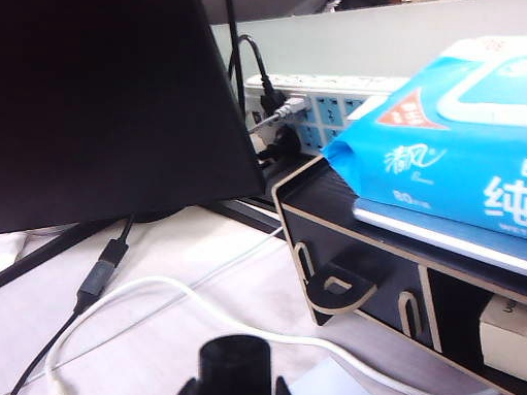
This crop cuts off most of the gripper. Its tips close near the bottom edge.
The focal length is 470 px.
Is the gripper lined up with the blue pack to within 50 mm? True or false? false
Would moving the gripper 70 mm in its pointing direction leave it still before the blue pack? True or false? true
